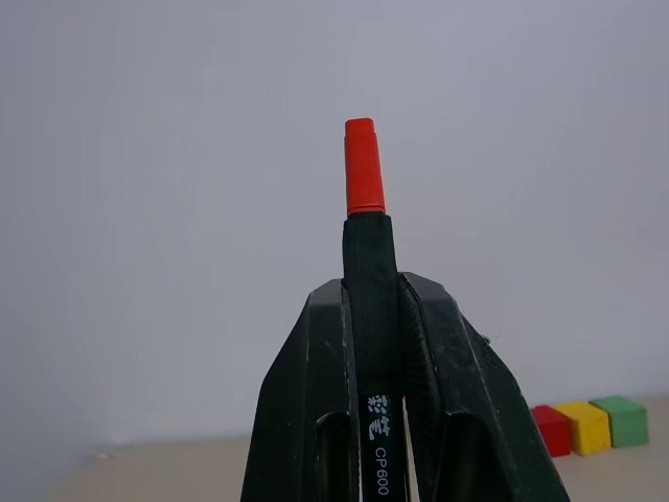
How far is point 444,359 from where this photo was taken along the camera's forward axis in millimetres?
66

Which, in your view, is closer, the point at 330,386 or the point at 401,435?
the point at 330,386

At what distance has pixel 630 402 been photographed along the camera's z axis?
1.512 feet

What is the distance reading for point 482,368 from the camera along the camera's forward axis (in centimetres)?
6.6

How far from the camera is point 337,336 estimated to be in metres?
0.07

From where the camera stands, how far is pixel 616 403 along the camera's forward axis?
0.46m

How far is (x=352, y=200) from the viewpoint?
10.6 centimetres

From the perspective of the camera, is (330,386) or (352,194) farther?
(352,194)

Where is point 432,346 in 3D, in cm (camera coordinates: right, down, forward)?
(1.6, 1.5, 6.8)

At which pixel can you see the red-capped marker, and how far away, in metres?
(363, 181), 0.108 metres

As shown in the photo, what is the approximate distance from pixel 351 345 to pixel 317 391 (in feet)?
0.05

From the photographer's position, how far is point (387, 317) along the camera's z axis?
92 mm

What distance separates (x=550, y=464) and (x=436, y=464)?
0.052 feet

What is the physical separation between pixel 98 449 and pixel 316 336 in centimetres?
64.4

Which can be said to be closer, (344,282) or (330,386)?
(330,386)

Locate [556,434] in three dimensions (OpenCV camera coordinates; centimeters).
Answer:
(23.8, 19.6, 44.5)

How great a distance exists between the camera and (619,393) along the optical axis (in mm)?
548

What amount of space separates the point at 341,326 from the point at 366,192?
0.145 ft
